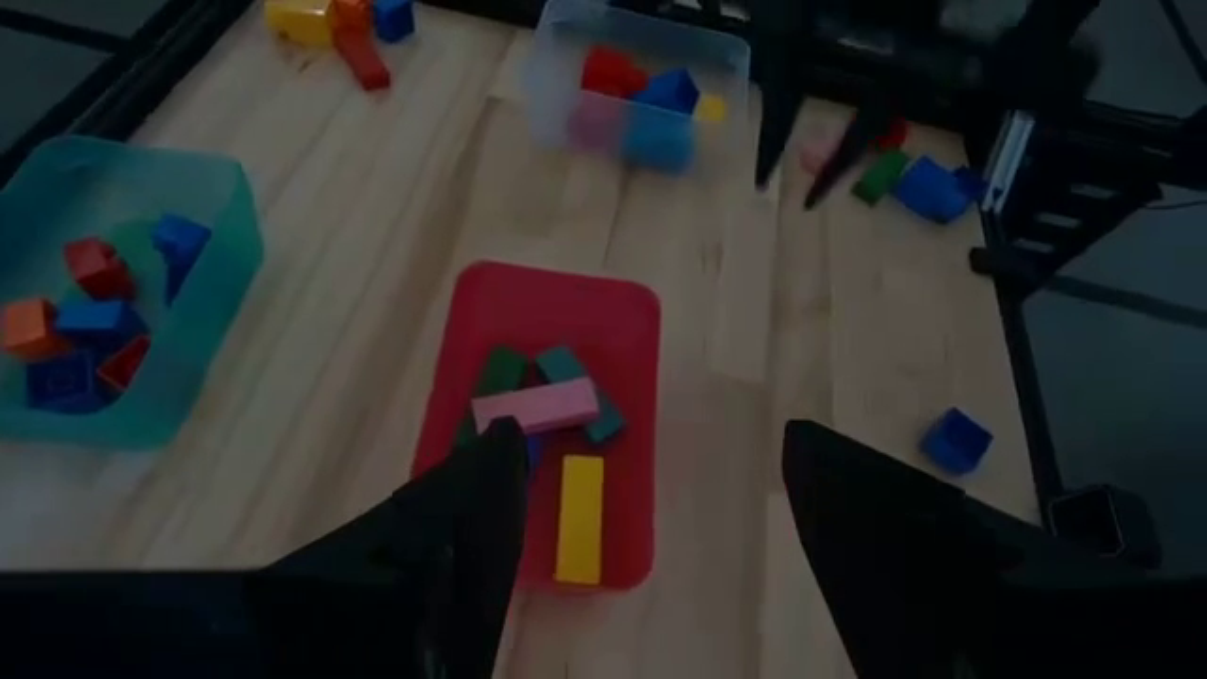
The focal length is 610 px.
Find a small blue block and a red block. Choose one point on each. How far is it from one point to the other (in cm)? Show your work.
Small blue block: pixel (957, 440), depth ≈ 41.6 cm
Red block: pixel (353, 44), depth ≈ 55.0 cm
Difference in the image plane ≈ 58.0 cm
Depth difference = 55.0 - 41.6 = 13.4 cm
Total distance = sqrt(difference in the image plane^2 + depth difference^2) = sqrt(58.0^2 + 13.4^2) = 59.5 cm
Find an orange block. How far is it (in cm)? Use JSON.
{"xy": [34, 342], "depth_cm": 34.7}
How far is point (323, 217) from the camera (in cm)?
46.3
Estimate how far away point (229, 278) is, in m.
0.392
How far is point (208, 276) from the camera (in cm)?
36.7
